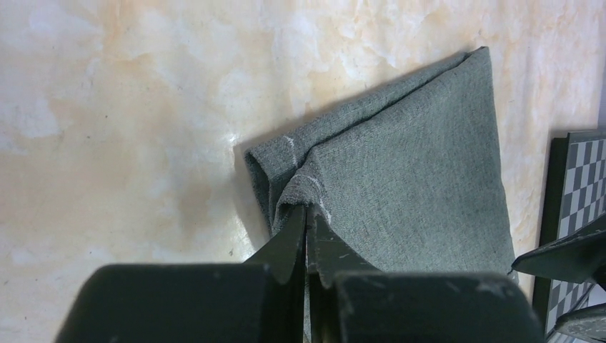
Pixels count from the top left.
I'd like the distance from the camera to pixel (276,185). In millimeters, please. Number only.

166

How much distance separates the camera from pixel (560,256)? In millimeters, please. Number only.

221

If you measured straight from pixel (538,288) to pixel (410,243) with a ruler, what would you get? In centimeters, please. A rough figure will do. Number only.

35

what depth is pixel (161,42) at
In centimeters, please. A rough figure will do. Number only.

13

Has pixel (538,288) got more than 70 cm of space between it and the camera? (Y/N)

N

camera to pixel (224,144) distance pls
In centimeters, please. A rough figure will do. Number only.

16

